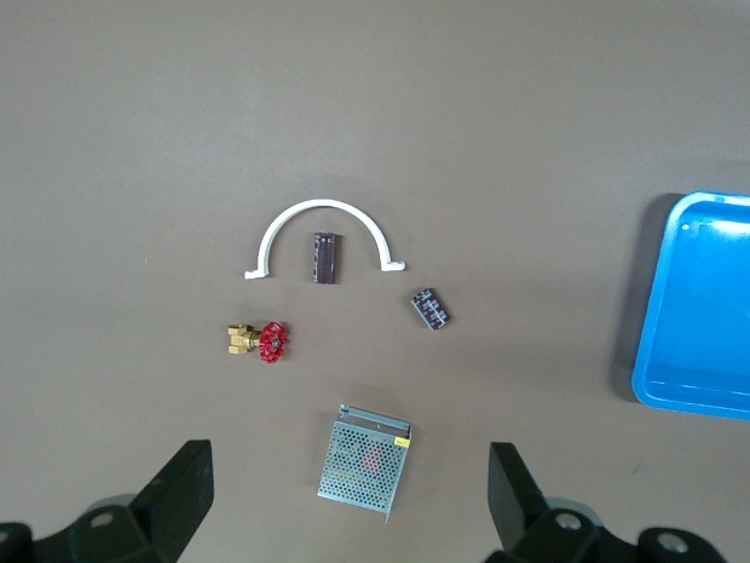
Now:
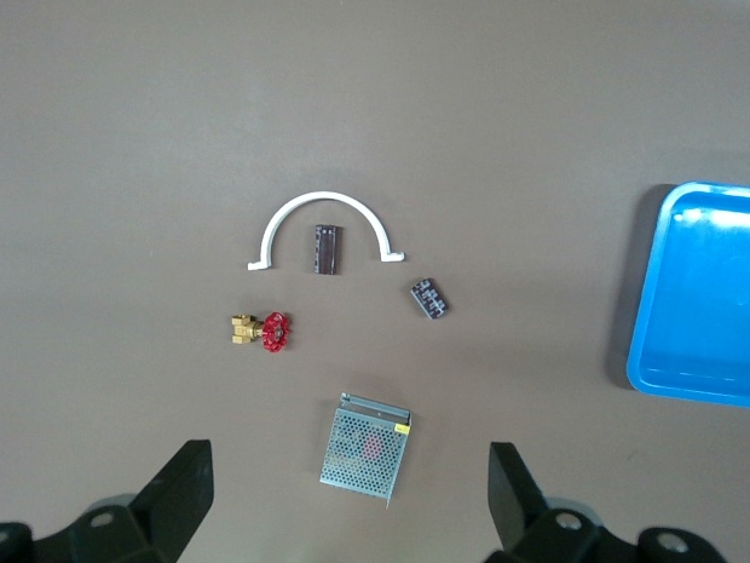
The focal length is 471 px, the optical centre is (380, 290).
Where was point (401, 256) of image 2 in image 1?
[401, 265]
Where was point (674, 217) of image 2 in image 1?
[682, 227]
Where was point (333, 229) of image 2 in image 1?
[332, 237]
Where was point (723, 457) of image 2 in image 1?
[730, 471]
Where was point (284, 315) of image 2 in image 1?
[282, 325]
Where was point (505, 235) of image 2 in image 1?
[508, 244]
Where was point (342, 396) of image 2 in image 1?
[341, 408]
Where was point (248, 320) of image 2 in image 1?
[245, 329]
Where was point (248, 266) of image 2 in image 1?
[245, 275]
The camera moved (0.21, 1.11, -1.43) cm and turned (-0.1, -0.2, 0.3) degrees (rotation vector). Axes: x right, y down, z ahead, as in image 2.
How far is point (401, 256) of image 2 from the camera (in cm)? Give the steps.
Match in image 1: (401, 265)
Lens distortion: small
Corrected for the turn = (401, 265) rotated by (0.1, 0.2, -0.3) degrees = (403, 264)
Shift in y = 264 - 256 = 8 px, too small to triangulate
Depth: about 58.5 cm
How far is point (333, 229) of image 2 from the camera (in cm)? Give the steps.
Match in image 1: (332, 237)
Lens distortion: small
Corrected for the turn = (332, 237) rotated by (0.1, 0.2, -0.3) degrees = (333, 236)
Shift in y = 236 - 229 = 7 px, too small to triangulate
Depth: about 58.9 cm
